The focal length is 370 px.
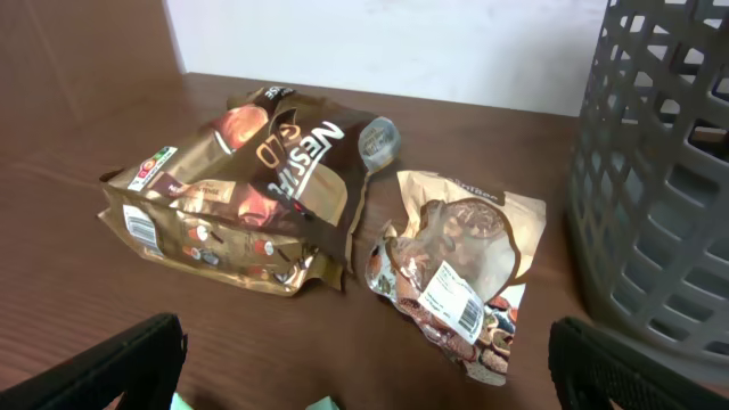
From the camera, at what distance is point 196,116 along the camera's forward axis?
550 millimetres

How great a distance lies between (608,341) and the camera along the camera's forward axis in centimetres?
7.6

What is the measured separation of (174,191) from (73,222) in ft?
0.555

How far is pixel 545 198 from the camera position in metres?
0.394

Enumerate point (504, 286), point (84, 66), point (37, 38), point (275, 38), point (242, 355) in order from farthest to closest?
point (275, 38) → point (84, 66) → point (37, 38) → point (504, 286) → point (242, 355)

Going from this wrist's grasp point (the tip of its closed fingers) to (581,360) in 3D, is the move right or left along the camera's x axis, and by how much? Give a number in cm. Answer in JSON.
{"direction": "right", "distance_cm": 4.8}

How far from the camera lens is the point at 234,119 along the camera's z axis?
333 mm

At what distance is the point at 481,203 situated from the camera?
334 mm

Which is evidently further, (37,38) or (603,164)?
(37,38)

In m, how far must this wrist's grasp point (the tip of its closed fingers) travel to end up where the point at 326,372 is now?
0.173

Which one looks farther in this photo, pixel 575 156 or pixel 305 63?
pixel 305 63

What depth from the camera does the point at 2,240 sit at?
34.7 cm

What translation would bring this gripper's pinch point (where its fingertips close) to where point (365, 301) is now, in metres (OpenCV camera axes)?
(0.000, 0.042, 0.198)

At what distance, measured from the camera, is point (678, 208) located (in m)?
0.180

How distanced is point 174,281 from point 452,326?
0.748ft

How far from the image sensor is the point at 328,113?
377 millimetres

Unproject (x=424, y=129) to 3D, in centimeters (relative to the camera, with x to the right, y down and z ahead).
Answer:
(8.1, -10.7, 51.9)

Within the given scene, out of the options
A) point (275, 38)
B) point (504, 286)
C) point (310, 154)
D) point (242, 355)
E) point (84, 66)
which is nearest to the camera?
point (242, 355)

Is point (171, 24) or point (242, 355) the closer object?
point (242, 355)

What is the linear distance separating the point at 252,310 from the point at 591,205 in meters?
0.277

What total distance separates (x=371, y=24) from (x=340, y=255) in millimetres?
402

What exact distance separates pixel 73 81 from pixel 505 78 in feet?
2.018

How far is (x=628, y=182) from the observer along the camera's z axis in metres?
0.230

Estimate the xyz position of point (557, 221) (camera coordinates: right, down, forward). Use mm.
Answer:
(190, 16, 366)

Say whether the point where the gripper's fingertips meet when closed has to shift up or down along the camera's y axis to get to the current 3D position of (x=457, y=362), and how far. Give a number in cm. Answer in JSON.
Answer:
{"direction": "down", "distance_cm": 7.4}

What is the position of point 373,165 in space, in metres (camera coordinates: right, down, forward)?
(0.007, -0.042, 0.386)

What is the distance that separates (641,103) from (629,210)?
62 mm
